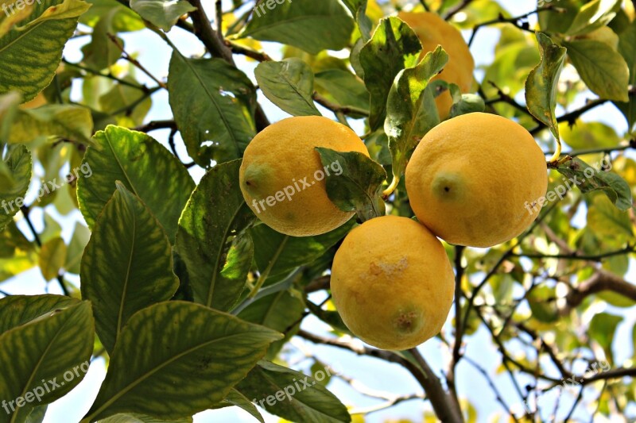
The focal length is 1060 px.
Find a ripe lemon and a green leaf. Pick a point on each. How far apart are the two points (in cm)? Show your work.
Ripe lemon: at (477, 179), depth ≈ 50.2 cm
Green leaf: at (177, 361), depth ≈ 51.6 cm
Offset across the image ≈ 16.8 cm
Depth offset = 51.6 - 50.2 = 1.4 cm
Distance = √(offset across the image² + depth offset²) = √(16.8² + 1.4²) = 16.9 cm
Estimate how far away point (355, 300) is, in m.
0.502
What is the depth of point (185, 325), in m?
0.506
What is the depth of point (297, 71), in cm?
61.6
